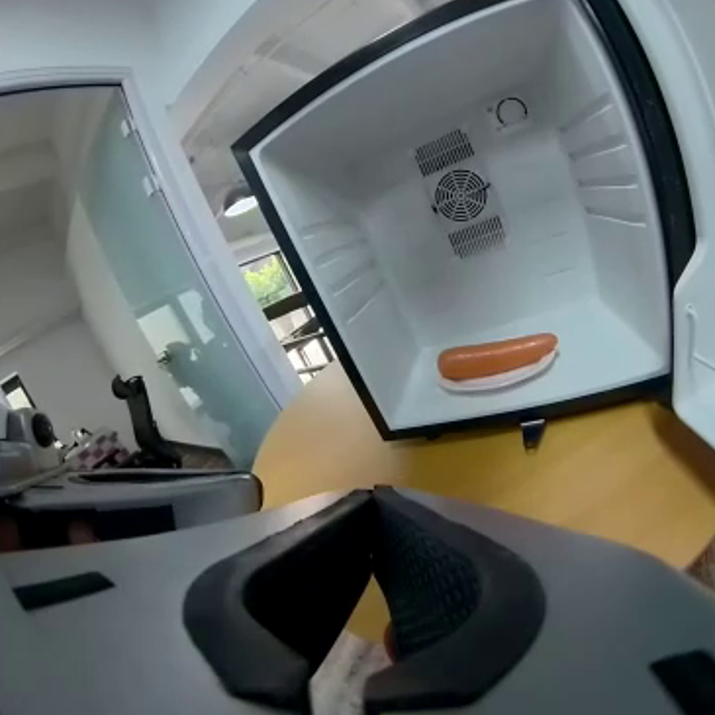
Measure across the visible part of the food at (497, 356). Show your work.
True span ≈ 16.8 cm
Endpoints: (440, 368), (557, 345)
Span in pixels = sqrt((557 - 440)^2 + (368 - 345)^2) = 119 px
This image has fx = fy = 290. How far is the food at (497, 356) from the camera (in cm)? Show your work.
Depth = focal length * true span / span in pixels = 290 * 16.8 / 119 = 40.9 cm
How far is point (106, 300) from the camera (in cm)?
177.0
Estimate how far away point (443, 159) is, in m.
0.420
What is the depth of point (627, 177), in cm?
22.0
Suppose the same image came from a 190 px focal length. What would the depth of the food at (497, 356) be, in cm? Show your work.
Depth = focal length * true span / span in pixels = 190 * 16.8 / 119 = 26.8 cm
